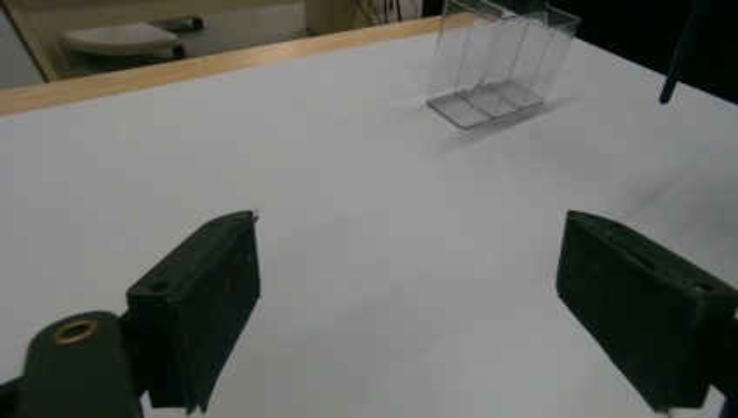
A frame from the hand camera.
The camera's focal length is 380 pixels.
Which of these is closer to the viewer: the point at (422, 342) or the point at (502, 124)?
The point at (422, 342).
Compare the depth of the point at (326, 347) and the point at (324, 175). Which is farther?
The point at (324, 175).
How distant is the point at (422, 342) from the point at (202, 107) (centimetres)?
29.0 cm.
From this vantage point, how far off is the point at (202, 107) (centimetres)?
35.2 cm.
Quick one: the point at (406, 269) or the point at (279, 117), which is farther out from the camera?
The point at (279, 117).
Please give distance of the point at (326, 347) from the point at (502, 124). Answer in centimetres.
27.7 cm.
